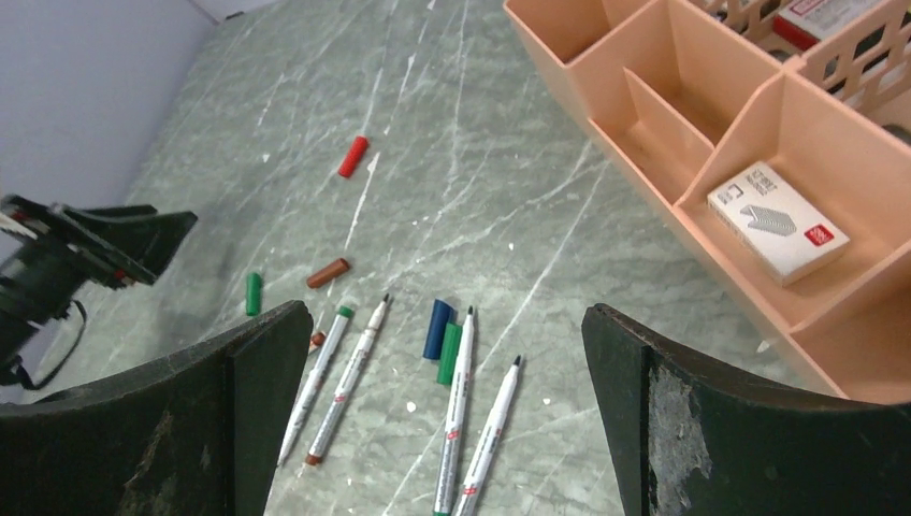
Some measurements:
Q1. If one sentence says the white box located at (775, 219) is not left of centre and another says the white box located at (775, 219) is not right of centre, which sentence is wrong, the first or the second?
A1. the second

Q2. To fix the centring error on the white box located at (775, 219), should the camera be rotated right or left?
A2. right

